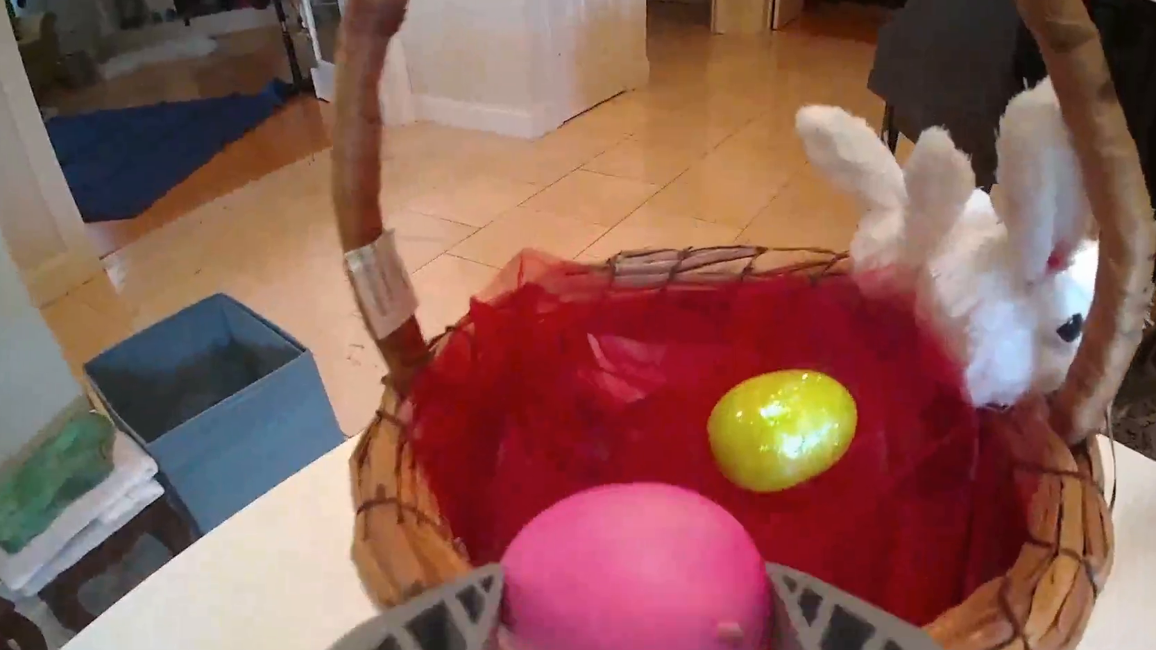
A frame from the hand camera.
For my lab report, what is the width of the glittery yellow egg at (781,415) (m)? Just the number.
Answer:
0.044
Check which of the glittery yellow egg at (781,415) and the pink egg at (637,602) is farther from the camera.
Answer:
glittery yellow egg
